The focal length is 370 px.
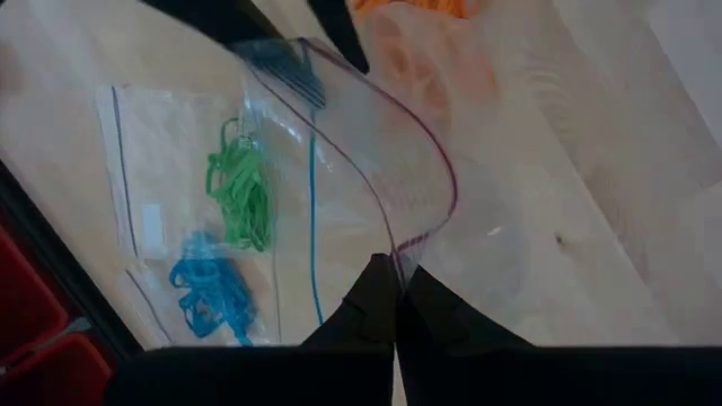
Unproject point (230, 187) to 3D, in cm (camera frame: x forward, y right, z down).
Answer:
(34.8, -12.7, -1.8)

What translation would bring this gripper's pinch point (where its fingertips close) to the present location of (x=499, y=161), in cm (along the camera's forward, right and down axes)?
(19.2, 10.2, -5.6)

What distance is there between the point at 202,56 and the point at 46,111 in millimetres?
211

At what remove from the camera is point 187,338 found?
43.3 centimetres

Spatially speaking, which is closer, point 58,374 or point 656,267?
point 656,267

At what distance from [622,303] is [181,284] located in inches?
17.11

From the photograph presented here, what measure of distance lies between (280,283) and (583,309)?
0.940 ft

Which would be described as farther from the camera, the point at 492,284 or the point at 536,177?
the point at 492,284

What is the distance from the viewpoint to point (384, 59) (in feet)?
0.99

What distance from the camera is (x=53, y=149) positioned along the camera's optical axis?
0.41 m

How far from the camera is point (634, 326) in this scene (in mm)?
308

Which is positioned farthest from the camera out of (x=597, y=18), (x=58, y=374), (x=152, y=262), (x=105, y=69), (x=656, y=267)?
(x=58, y=374)

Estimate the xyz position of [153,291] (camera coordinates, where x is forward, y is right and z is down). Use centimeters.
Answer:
(42.8, -24.7, 10.1)

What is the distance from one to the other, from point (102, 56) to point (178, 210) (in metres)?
0.17

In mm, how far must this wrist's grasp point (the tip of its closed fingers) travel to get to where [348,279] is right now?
259

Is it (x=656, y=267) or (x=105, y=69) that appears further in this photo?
(x=105, y=69)

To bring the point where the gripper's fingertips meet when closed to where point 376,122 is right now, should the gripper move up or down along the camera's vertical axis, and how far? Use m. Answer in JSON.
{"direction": "up", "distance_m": 0.092}

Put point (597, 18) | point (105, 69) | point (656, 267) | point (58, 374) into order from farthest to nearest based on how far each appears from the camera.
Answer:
point (58, 374) → point (105, 69) → point (656, 267) → point (597, 18)

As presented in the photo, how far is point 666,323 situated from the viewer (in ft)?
0.99

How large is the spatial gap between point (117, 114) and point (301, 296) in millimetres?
271

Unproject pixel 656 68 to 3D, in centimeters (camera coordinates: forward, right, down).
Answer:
(26.0, 21.1, -10.0)

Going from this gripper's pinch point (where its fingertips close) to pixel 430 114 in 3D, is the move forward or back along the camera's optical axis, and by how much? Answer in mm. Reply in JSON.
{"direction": "forward", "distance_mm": 195}

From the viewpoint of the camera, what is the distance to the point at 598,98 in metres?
0.27

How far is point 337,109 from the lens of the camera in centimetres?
32.2

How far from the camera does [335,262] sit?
36.1 centimetres

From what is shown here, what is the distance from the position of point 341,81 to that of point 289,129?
65 millimetres

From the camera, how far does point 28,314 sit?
1058 mm
